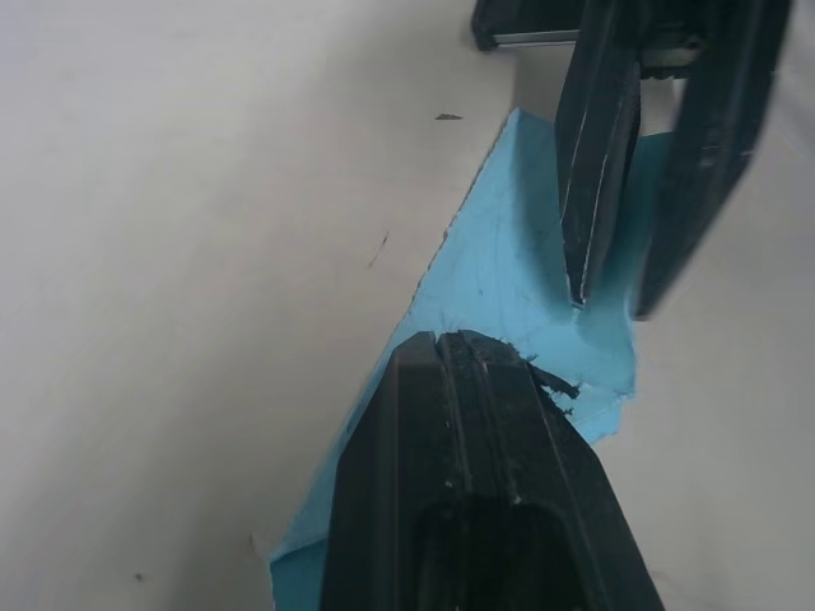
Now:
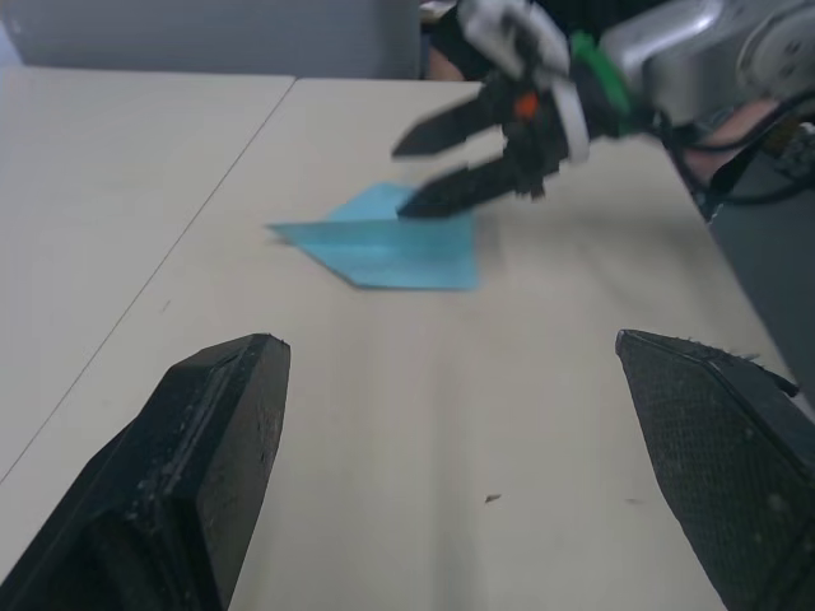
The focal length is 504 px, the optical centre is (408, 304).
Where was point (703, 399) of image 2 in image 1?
on the gripper
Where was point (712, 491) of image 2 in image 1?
on the gripper
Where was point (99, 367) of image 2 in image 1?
out of view
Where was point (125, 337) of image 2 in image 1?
out of view
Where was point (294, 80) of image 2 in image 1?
out of view
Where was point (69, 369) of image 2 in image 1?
out of view
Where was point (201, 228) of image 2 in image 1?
out of view
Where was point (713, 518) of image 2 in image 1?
on the gripper
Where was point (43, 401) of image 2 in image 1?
out of view
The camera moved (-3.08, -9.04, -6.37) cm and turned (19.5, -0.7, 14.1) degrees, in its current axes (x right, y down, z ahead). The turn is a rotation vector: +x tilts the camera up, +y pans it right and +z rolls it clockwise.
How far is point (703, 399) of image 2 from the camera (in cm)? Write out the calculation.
In image 1: it moves with the camera, so can't triangulate
Estimated depth ≈ 7.2 cm
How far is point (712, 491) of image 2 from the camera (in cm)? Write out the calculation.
In image 1: it moves with the camera, so can't triangulate
Estimated depth ≈ 7.1 cm
